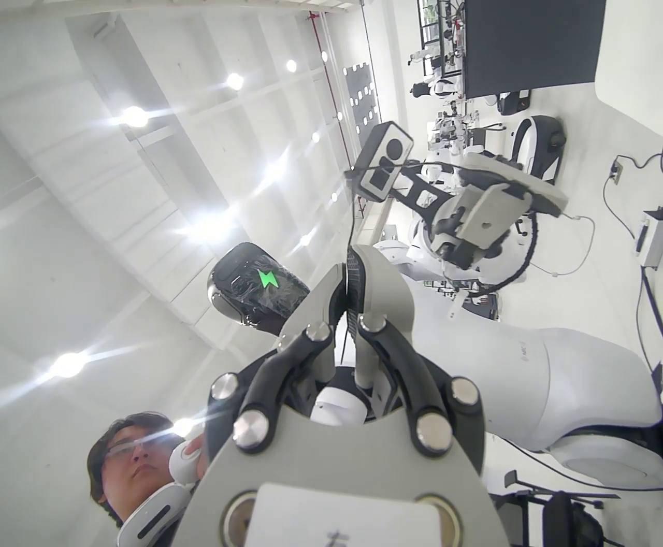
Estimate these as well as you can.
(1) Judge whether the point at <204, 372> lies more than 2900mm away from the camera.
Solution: Yes
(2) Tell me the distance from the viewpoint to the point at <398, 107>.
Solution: About 525.5cm
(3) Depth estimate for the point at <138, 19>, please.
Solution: About 273.7cm
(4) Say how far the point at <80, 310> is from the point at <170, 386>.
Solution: About 161.5cm
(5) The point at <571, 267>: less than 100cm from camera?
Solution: No
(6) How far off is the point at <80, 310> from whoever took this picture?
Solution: About 269.7cm
